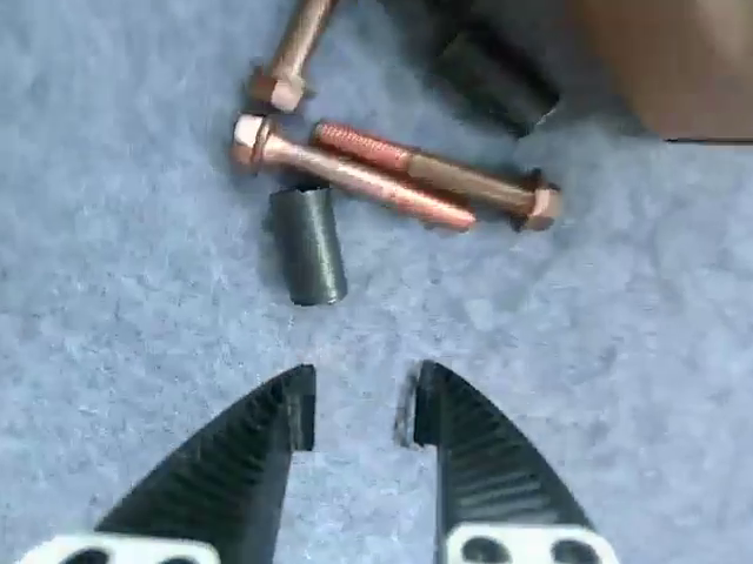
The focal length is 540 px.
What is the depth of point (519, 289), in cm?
18.8
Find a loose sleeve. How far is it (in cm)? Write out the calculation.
Location: (308, 243)
Edge pixels: (297, 186), (318, 305)
Span in pixels = sqrt((318 - 297)**2 + (305 - 186)**2) = 121 px
True span ~ 3.9 cm
Depth = focal length * true span / span in pixels = 540 * 3.9 / 121 = 17.4 cm
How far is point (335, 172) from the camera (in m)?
0.164
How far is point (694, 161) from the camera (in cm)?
17.9
